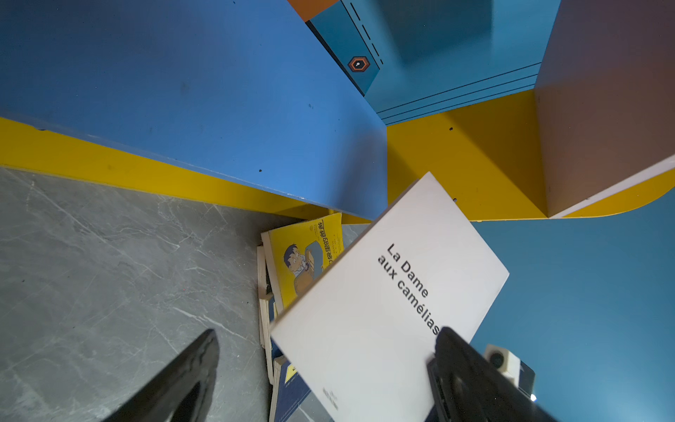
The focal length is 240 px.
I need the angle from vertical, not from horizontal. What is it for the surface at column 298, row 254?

84°

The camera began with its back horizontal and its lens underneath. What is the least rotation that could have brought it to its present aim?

59°

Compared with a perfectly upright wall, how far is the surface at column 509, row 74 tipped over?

1°

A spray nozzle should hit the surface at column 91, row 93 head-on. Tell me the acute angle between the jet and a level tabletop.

89°

